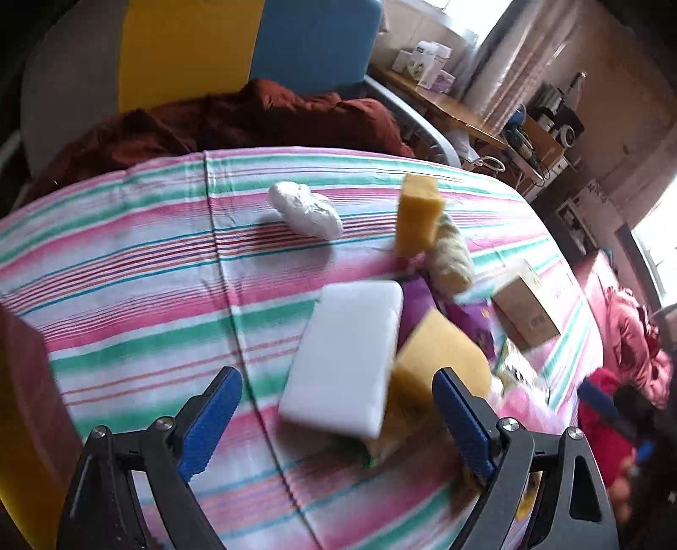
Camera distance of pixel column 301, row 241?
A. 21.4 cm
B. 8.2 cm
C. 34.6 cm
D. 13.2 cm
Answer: A
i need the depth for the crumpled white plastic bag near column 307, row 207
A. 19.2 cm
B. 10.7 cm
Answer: A
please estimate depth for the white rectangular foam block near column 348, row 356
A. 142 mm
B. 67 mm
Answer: A
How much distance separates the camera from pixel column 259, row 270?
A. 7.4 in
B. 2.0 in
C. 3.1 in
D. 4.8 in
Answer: A
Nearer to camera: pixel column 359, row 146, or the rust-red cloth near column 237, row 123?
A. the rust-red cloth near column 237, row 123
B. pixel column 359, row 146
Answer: B
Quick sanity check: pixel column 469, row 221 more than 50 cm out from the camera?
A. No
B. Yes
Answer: A
